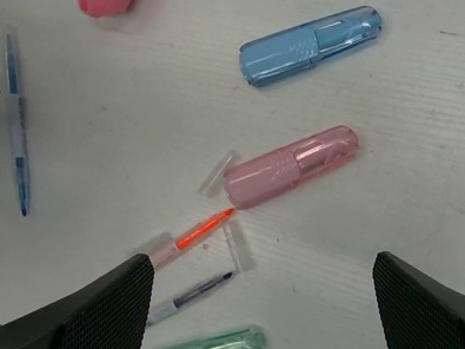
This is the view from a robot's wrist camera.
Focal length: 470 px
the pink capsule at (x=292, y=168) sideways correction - 1.6 centimetres to the right
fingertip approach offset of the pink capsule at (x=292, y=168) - 10.6 centimetres
